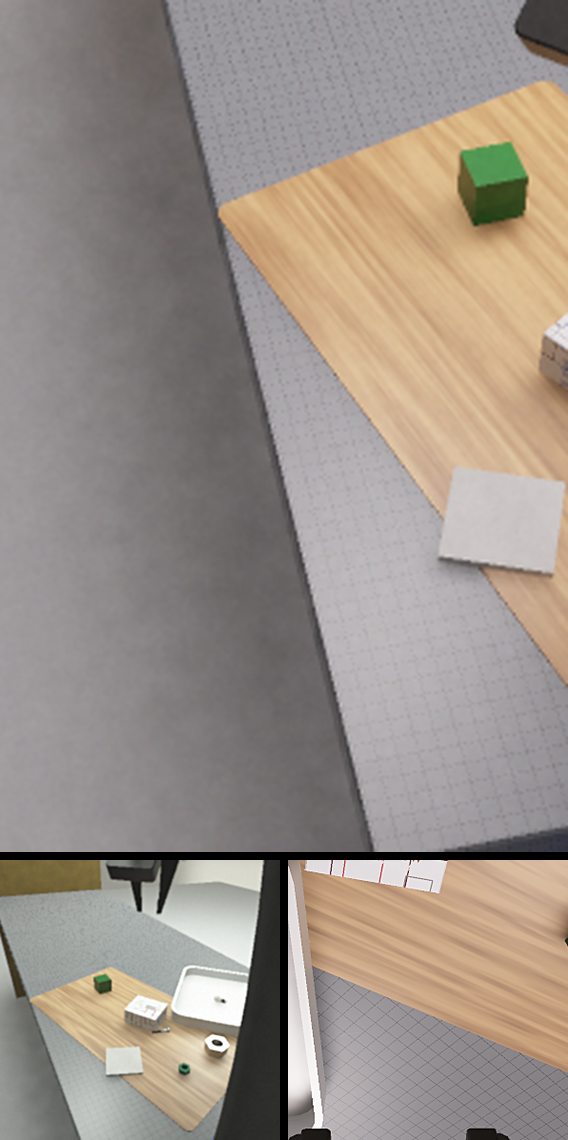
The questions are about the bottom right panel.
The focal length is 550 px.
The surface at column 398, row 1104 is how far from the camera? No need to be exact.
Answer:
Approx. 44 cm
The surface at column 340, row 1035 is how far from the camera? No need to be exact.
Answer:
Approx. 40 cm
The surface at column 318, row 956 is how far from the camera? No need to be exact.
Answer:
Approx. 36 cm
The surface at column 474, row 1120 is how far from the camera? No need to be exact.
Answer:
Approx. 46 cm
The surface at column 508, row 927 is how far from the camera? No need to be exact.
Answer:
Approx. 35 cm
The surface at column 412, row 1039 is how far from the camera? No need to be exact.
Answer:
Approx. 41 cm
